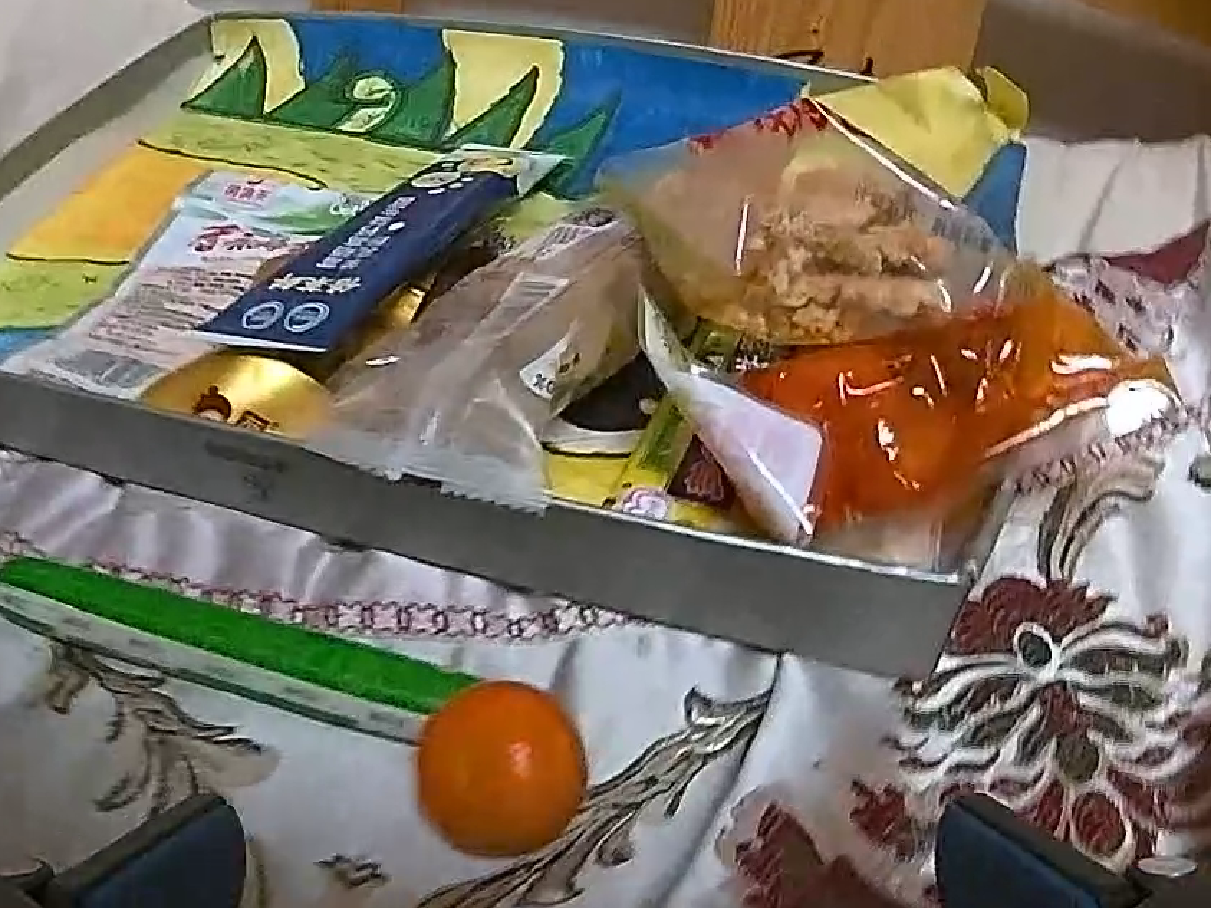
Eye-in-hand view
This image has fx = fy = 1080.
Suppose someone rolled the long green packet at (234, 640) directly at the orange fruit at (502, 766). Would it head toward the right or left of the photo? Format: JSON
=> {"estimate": "right"}
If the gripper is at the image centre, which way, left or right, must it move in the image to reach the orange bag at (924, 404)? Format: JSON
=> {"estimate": "right"}
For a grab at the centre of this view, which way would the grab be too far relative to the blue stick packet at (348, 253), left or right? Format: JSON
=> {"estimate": "right"}
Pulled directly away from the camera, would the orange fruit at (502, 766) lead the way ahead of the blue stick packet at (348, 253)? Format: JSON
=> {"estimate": "no"}
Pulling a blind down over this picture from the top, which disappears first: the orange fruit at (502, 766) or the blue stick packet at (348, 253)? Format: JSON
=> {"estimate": "the blue stick packet"}
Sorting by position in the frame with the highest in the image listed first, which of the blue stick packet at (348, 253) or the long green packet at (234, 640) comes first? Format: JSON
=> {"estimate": "the blue stick packet"}
